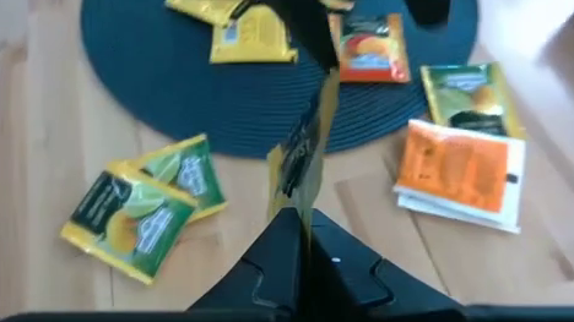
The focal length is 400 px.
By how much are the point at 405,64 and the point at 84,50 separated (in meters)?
0.285

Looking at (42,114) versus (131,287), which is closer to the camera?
(131,287)

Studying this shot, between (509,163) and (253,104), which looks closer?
(509,163)

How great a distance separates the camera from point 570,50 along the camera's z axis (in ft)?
1.177

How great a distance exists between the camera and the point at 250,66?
0.343 meters

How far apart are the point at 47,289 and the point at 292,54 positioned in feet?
0.849

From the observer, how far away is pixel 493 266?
10.63 inches

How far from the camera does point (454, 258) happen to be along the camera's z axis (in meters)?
0.272

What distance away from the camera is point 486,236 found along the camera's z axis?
279 mm

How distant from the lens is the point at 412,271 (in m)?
0.268

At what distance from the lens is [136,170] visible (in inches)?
11.45

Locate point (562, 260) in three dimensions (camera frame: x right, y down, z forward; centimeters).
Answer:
(18.4, 6.6, 27.3)

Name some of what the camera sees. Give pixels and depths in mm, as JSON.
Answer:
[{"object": "packet", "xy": [307, 146], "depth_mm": 107}]

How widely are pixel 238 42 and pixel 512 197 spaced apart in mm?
248

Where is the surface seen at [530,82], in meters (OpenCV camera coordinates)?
(0.204, -0.066, 0.342)

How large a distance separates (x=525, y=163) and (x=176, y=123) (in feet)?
0.888

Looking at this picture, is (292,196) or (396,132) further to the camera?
(396,132)

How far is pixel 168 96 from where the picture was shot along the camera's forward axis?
1.079 ft
